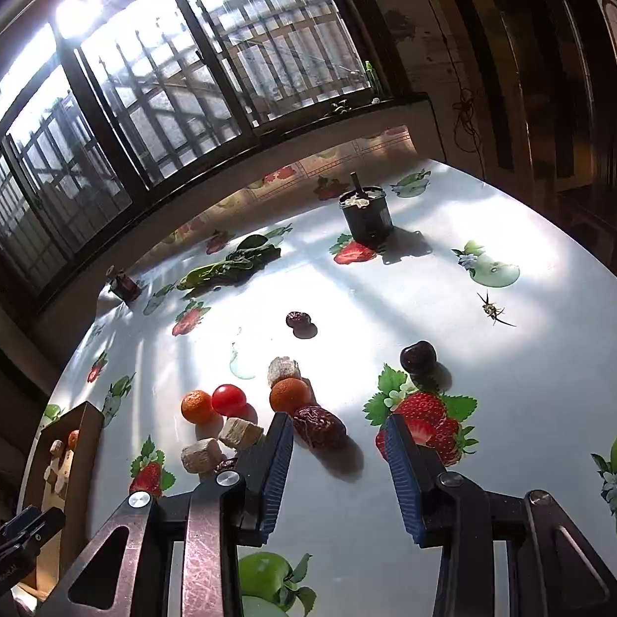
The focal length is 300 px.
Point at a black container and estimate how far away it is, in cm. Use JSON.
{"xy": [366, 213], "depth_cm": 34.9}
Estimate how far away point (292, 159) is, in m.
1.067
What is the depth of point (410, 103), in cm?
95.0
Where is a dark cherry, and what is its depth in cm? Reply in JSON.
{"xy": [419, 358], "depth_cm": 21.2}
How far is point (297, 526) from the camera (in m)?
0.177
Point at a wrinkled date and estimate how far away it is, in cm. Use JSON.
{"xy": [317, 425], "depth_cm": 19.8}
